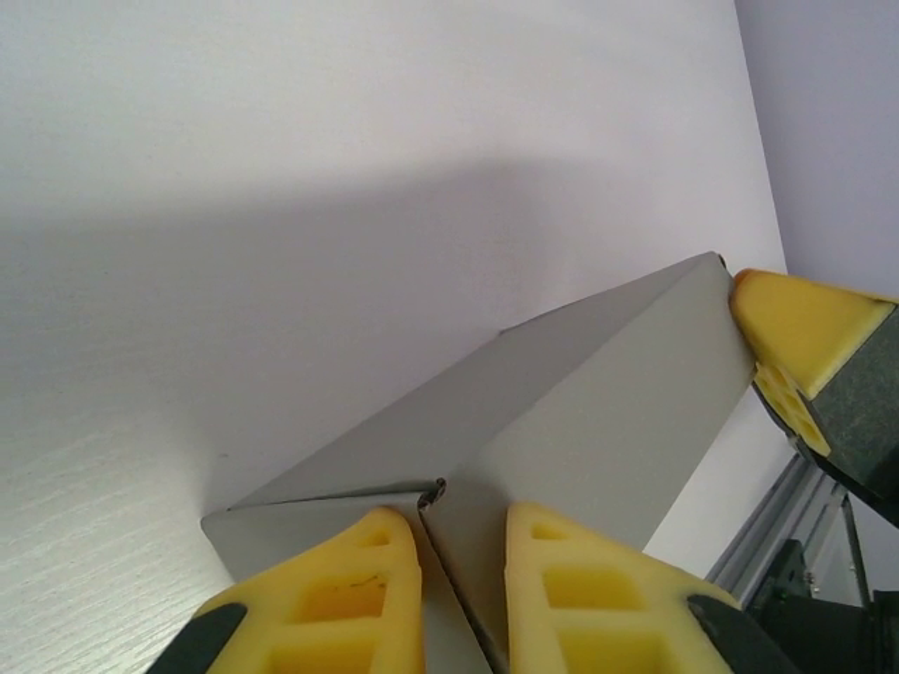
The sideways and vertical offset from the gripper's axis to the box at (606, 407) is 3.5 centimetres right and 0.1 centimetres up.
The along-axis distance from the fingertips to the box at (606, 407) works out to 4.0 centimetres.
